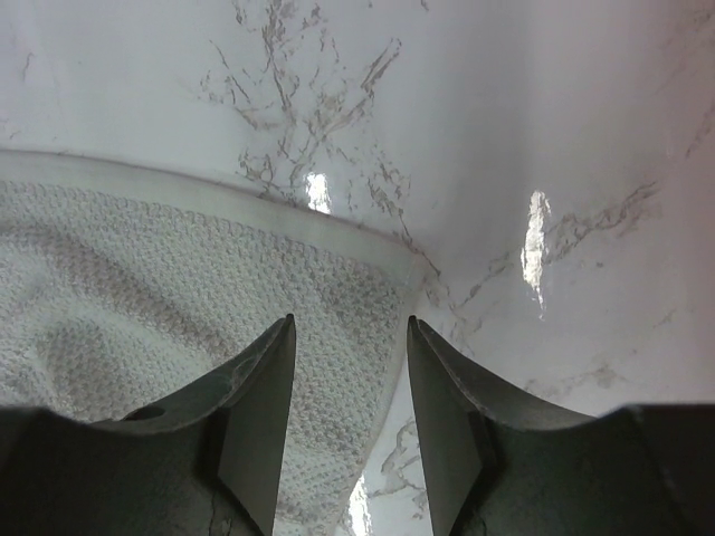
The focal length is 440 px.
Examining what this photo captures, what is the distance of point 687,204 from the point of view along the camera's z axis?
132 millimetres

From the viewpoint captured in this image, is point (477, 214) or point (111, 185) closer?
point (477, 214)

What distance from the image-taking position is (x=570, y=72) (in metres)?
0.131

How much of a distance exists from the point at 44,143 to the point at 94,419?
134 mm

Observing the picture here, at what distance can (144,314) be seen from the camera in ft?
0.651

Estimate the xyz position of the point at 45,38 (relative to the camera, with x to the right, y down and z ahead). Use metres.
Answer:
(-0.125, -0.093, 0.174)

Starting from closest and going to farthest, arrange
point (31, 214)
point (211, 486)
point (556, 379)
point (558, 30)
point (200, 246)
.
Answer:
point (211, 486)
point (558, 30)
point (556, 379)
point (200, 246)
point (31, 214)

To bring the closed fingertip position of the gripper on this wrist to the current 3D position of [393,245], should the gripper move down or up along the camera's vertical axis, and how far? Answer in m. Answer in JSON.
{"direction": "up", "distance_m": 0.030}

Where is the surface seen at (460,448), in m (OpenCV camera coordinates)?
(0.018, 0.031, 0.076)

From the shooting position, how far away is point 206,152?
170mm

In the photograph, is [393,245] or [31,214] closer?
[393,245]

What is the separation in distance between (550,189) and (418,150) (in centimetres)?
4.5

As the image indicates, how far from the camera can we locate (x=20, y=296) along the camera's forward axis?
0.716 ft

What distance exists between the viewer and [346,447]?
0.630ft

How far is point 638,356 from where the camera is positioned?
149 millimetres

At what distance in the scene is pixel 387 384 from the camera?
0.584 ft

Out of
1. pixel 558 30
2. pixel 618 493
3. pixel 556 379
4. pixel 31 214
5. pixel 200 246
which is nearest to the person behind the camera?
pixel 618 493

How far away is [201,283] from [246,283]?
0.070 feet

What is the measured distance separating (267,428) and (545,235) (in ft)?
0.350

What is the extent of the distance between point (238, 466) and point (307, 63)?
0.129 m

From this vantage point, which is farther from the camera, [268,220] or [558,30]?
[268,220]

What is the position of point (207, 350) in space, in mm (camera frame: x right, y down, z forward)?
(-66, 36, 194)

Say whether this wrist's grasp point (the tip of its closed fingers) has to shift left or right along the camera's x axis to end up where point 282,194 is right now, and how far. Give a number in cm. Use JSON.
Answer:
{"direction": "left", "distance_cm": 2.6}

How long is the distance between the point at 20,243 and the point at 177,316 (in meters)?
0.090

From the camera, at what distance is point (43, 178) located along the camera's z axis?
0.194 metres

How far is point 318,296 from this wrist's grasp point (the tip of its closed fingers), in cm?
3.0

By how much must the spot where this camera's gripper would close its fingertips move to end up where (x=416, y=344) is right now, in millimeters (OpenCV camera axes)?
(20, 2, -18)
